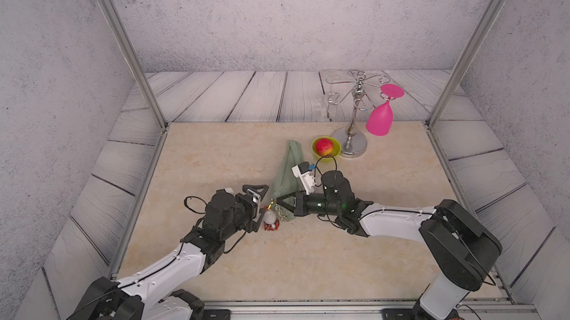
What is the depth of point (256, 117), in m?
1.255
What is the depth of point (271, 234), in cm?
91.6
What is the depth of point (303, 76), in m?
1.097
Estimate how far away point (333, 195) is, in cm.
70.7
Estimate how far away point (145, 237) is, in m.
0.916
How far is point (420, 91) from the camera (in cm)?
115.8
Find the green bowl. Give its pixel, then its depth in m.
(326, 149), 1.068 m
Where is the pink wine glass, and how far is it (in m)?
(379, 122), 0.992 m
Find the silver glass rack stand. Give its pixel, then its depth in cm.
(351, 142), 114.8 cm
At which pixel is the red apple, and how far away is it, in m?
(325, 147), 1.065 m
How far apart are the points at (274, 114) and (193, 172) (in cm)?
41.4
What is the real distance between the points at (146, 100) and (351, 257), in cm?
95.6
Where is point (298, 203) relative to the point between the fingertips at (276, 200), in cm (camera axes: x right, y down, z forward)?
6.3, -0.3, -5.1
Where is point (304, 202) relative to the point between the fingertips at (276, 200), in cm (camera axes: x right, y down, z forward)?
7.7, -0.9, -7.1
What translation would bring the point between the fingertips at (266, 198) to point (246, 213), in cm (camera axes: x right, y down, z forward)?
-4.7, 1.9, -9.8
